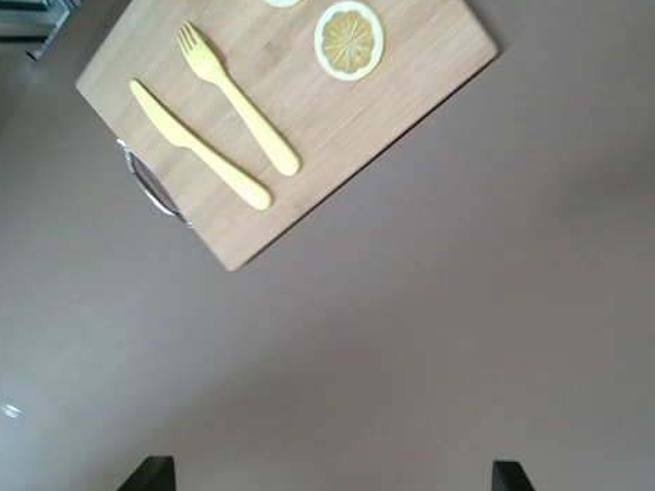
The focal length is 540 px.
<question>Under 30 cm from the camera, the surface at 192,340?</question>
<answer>No</answer>
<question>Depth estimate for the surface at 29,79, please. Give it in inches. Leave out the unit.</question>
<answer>23.1</answer>
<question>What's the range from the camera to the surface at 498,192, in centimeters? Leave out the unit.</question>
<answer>44.9</answer>
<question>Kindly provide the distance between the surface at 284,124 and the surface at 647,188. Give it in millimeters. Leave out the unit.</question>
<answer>306</answer>
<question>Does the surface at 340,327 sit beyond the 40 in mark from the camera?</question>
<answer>No</answer>
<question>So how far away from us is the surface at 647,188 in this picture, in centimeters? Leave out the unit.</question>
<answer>40.3</answer>
